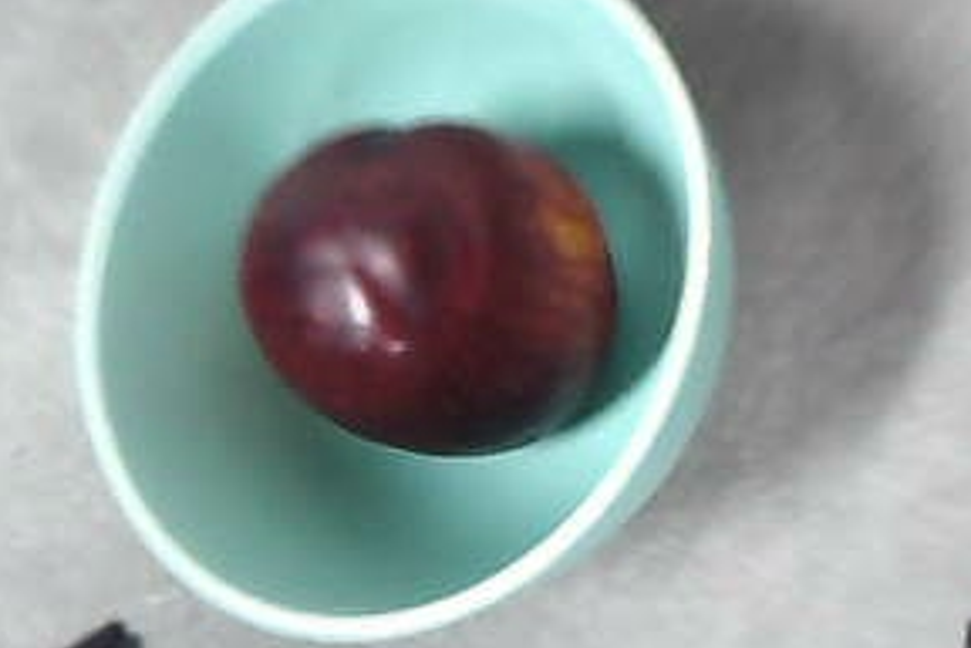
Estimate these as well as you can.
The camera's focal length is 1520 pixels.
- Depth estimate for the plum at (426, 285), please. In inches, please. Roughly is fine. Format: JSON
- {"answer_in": 10}
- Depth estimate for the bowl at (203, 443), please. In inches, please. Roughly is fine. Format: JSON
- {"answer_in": 11}
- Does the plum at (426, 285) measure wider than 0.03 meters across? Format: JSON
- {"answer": true}
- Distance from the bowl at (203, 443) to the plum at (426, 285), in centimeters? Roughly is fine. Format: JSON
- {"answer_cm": 6}
